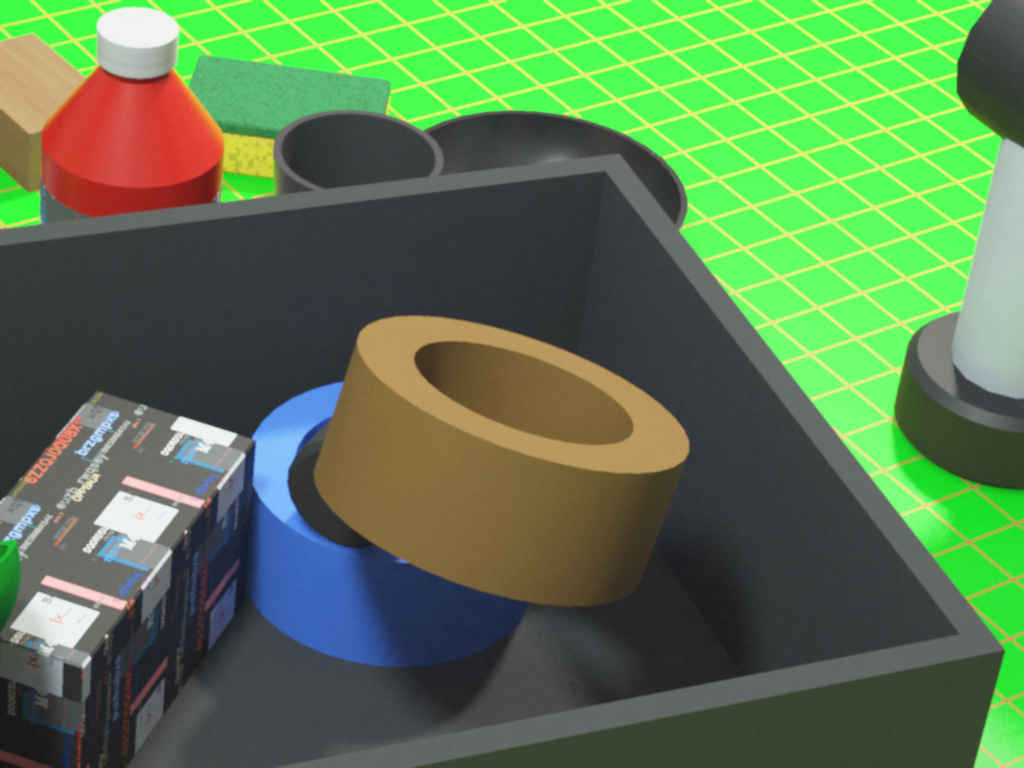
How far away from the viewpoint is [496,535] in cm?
94.4

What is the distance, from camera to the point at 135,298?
110.0 cm

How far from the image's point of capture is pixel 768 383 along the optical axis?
1.046 meters

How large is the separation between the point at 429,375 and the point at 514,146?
347mm

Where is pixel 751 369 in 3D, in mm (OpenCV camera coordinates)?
(84, -5, 1057)

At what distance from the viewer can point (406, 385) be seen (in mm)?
957

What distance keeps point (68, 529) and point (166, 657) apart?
0.059 meters

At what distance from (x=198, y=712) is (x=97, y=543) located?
0.083 m

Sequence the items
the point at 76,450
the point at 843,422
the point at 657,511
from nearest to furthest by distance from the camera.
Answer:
the point at 657,511, the point at 76,450, the point at 843,422

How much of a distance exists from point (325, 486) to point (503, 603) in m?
0.135

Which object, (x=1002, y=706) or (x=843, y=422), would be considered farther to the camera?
(x=843, y=422)

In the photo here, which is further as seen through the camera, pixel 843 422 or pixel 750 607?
pixel 843 422

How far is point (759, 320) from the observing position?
129.5 cm

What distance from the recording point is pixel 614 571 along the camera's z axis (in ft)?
3.177

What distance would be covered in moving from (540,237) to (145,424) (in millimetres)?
184

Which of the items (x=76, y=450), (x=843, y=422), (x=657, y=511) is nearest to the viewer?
(x=657, y=511)

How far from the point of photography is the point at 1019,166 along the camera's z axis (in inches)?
45.49

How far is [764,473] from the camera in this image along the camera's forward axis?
105.9 cm

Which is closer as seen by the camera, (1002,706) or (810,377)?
(1002,706)

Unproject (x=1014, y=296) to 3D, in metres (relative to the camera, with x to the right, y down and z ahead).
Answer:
(0.197, -0.034, 1.181)

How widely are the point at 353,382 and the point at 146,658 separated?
0.405ft

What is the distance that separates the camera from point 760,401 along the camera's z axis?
1054 millimetres

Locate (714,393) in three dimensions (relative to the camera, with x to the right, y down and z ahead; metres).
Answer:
(0.073, 0.003, 1.088)
